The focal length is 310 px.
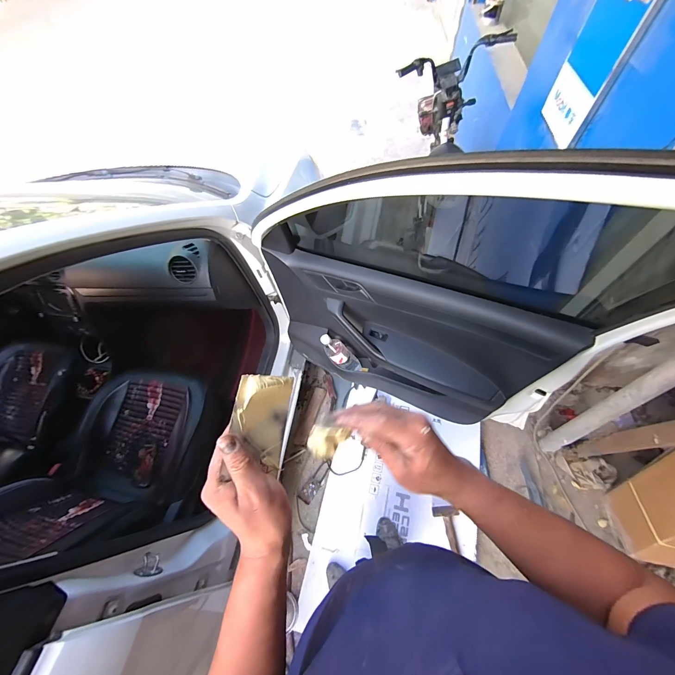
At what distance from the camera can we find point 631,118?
1.034 meters

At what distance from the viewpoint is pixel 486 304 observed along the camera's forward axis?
705 mm

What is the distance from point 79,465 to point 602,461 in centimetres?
219.9

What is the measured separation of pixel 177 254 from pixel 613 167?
100.7 centimetres

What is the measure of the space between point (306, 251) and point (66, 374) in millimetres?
1163

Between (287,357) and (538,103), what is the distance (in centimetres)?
197.0

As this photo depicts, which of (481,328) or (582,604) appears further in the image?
(481,328)

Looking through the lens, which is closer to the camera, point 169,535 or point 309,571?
point 169,535

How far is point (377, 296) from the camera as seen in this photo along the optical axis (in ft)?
2.788

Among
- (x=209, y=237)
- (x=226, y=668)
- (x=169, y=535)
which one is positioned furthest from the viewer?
(x=209, y=237)

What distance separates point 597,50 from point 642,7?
16.9 centimetres

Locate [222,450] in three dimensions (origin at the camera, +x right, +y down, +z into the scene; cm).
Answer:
(-11.7, 11.5, 31.6)

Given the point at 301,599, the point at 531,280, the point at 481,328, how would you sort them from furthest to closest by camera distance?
the point at 301,599 > the point at 531,280 > the point at 481,328

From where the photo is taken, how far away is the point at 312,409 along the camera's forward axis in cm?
163.8

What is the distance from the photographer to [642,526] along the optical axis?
126.0 cm

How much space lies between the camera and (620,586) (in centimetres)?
32.5

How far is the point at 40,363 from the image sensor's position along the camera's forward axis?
4.544ft

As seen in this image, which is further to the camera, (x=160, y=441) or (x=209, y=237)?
(x=160, y=441)

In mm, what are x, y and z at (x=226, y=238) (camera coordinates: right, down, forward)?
(-369, -330, 1033)

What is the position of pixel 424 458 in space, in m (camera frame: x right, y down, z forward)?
(0.101, 0.139, 0.359)

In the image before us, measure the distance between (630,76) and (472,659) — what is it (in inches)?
63.76

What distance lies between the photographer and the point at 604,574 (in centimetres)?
33.3

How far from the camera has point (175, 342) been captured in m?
1.344
